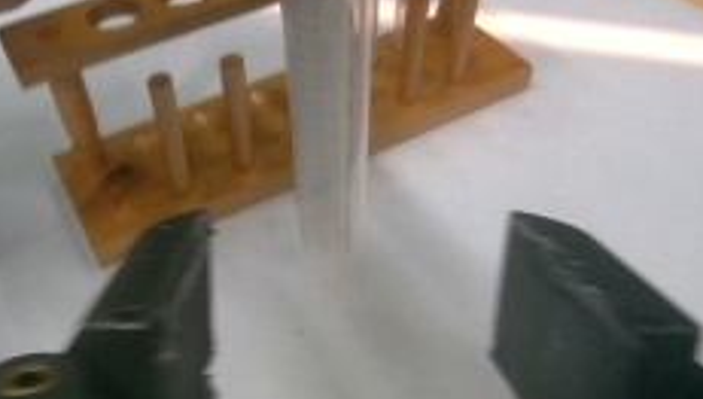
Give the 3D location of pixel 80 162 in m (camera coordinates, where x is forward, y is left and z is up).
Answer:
(0.297, 0.125, 0.017)

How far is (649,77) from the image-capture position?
376 mm

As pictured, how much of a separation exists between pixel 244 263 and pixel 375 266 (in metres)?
0.056

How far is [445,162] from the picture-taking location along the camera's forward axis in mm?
326

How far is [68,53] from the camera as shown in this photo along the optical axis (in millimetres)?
241

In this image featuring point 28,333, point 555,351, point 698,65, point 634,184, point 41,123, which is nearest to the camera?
point 555,351

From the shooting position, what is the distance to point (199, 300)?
0.088 meters

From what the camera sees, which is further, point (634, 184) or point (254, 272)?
point (634, 184)

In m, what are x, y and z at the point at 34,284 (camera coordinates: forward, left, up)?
(0.270, 0.135, -0.036)

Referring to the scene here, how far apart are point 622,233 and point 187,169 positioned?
190mm

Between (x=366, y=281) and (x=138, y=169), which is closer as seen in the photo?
(x=366, y=281)

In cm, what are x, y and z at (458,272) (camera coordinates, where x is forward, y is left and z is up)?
(28.0, -4.4, -3.1)

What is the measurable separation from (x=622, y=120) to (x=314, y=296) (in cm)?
19.0

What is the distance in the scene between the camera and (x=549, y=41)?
0.401m

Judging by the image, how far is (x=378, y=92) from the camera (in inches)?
13.35

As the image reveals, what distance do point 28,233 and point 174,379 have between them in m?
0.249

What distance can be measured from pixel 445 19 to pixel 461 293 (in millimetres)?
160

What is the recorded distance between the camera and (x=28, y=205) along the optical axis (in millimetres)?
302

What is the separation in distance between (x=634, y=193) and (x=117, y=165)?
237 millimetres

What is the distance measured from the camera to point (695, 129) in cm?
34.6

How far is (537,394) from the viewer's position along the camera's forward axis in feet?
0.304

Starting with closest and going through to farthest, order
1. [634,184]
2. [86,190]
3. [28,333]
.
[28,333], [86,190], [634,184]

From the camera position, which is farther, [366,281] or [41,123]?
[41,123]
